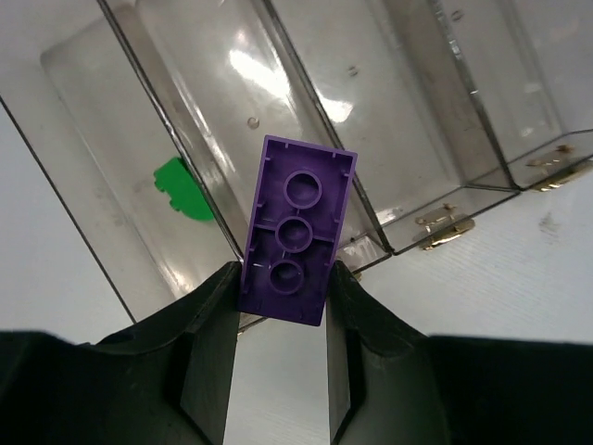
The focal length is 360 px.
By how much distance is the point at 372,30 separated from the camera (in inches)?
9.66

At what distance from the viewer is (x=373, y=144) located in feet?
0.844

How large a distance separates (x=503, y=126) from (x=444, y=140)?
4.3 cm

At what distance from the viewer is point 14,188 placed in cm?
26.8

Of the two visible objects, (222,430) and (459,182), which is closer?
(222,430)

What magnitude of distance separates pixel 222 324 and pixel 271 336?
0.599 feet

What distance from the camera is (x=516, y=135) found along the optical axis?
0.835 feet

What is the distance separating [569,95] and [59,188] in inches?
14.18

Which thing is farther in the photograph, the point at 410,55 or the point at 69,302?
the point at 69,302

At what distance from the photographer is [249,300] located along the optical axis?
14.0cm

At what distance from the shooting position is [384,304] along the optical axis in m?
0.276

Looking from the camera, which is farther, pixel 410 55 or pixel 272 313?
pixel 410 55

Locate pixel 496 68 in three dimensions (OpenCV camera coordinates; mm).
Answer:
(141, -111, 248)

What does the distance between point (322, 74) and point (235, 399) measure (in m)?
0.257

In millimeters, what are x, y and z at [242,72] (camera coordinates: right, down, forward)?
(-35, -108, 251)

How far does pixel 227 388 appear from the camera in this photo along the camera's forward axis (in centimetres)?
11.7

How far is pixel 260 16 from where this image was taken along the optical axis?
0.245m

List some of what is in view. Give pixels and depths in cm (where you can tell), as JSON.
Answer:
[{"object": "purple rectangular plastic brick", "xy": [296, 223], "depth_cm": 13.6}, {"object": "clear containers", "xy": [389, 111]}]
